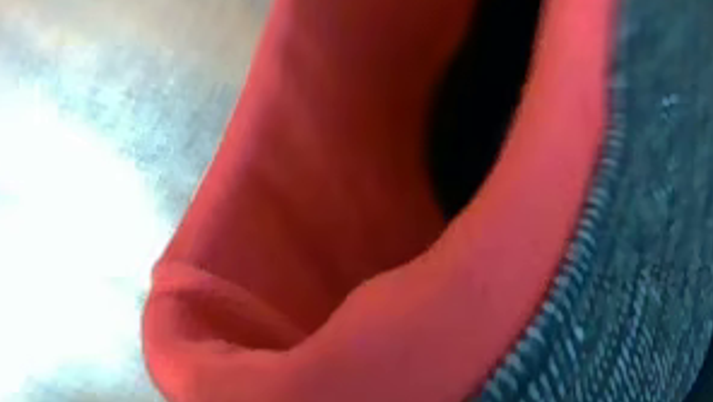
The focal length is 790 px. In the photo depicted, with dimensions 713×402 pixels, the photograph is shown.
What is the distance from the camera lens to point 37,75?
20.4 centimetres

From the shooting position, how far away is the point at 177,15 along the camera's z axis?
20.4cm

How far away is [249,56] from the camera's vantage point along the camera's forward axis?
0.209 m

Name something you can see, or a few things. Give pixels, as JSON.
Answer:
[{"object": "band", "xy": [405, 210]}]

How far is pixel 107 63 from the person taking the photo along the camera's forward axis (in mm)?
205

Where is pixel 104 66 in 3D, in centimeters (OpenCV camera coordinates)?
(-6.4, -3.4, 20.5)

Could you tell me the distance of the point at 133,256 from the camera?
21.8 cm

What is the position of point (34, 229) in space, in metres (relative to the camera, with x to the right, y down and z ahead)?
(-0.084, 0.008, 0.213)

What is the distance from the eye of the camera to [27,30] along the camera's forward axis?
201 millimetres

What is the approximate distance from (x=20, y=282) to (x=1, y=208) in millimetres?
21

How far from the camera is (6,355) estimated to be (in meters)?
0.221

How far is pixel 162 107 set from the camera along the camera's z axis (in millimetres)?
209

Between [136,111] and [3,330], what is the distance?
71mm
